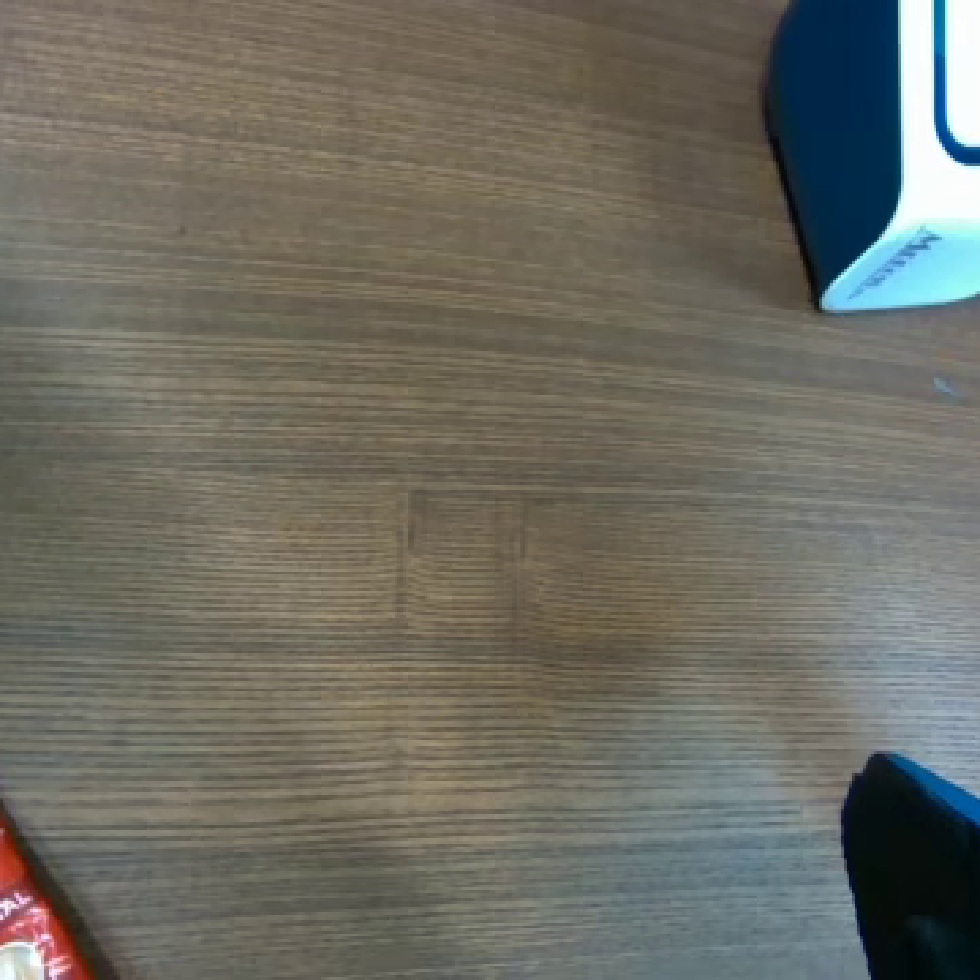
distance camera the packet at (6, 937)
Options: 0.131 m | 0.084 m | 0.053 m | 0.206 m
0.206 m
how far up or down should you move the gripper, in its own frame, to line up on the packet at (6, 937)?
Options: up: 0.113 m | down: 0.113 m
down: 0.113 m
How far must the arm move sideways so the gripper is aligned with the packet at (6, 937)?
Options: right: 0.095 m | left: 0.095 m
left: 0.095 m
